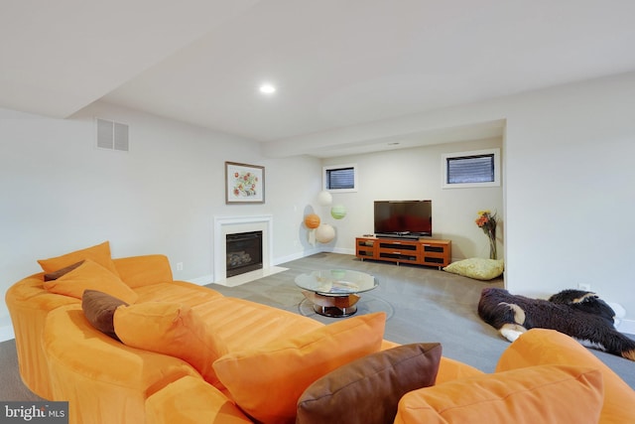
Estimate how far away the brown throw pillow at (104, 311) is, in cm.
122.4
